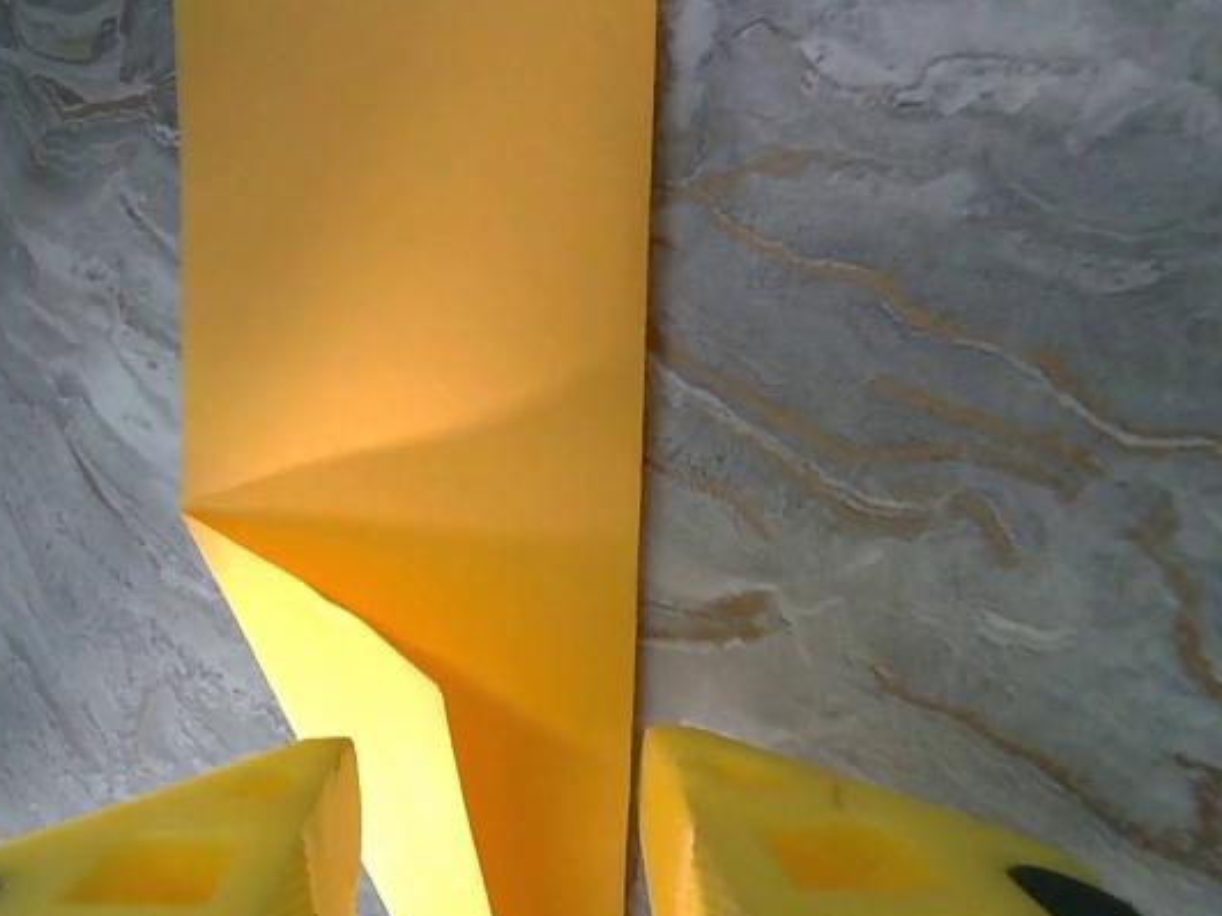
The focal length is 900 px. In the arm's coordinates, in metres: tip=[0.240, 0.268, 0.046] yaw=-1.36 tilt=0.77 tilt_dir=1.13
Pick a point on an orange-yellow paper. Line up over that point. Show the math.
Orange-yellow paper: at (419, 56)
Spot straight below the gripper: (635, 707)
Gap right in the image: about -0.031 m
Gap up in the image: about 0.091 m
Image right, in the arm's axes = (cos(yaw), sin(yaw)) = (cos(-1.36), sin(-1.36)) = (0.209, -0.978)
Image up, in the arm's axes = (-sin(yaw), cos(yaw)) = (0.978, 0.209)
Move = gap right * image right + gap up * image up = -0.031 * (0.209, -0.978) + 0.091 * (0.978, 0.209) = (0.083, 0.049) m
Target = tip + move = (0.240, 0.268) + (0.083, 0.049) = (0.323, 0.317) m
Distance to move = sqrt(0.083^2 + 0.049^2) = 0.096 m
Lined up before the move (within 0.02 m)? 0.096 >= 0.02, so no
